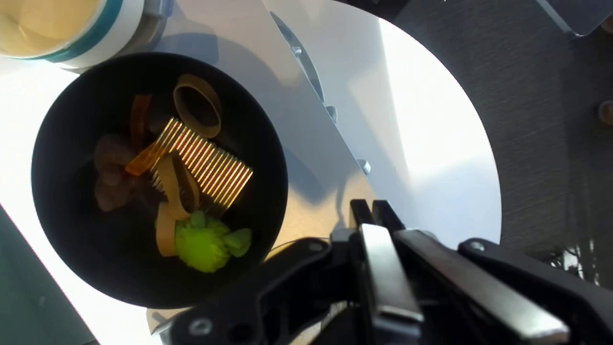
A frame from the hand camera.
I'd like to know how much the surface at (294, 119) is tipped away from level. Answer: About 0 degrees
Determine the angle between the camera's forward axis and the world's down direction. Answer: About 6 degrees
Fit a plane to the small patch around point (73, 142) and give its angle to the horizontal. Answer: About 66 degrees
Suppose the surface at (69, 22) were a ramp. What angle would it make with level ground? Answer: About 2 degrees
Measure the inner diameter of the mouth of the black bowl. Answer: About 16 centimetres
